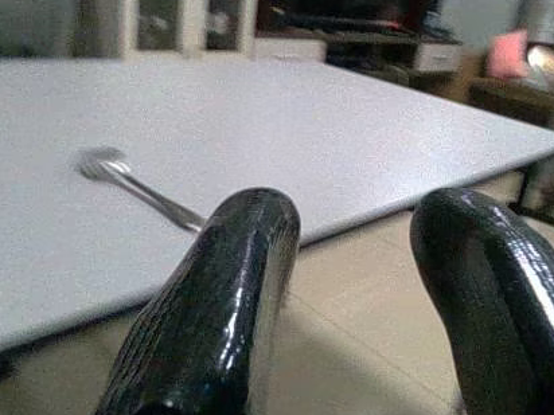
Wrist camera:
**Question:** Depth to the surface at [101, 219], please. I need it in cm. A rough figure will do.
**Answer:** 41 cm

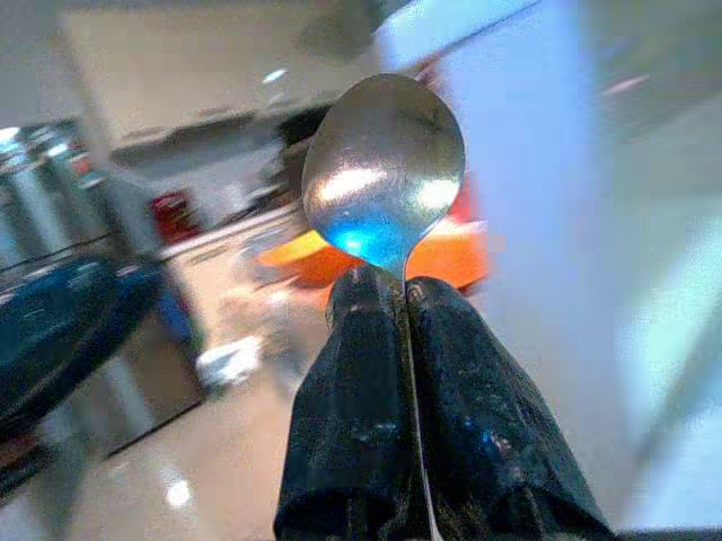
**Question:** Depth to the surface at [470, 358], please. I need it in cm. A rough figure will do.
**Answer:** 7 cm

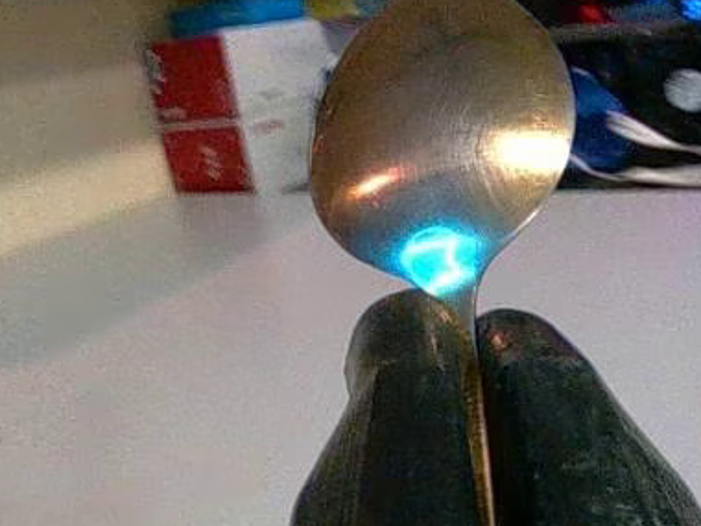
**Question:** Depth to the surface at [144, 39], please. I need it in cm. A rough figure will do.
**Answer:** 93 cm

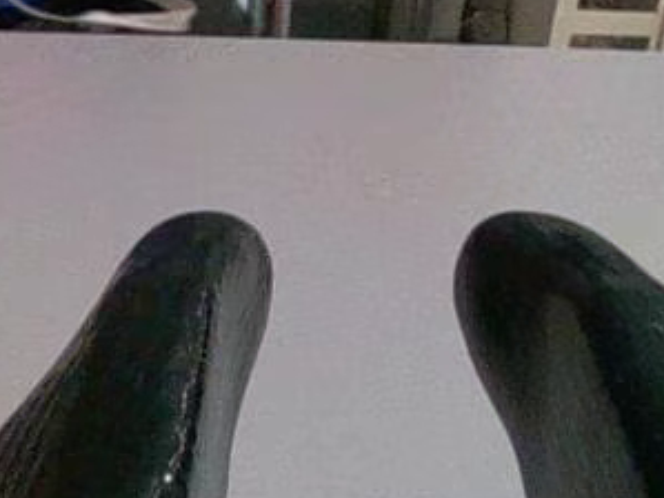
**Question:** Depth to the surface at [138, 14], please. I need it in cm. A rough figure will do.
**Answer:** 81 cm

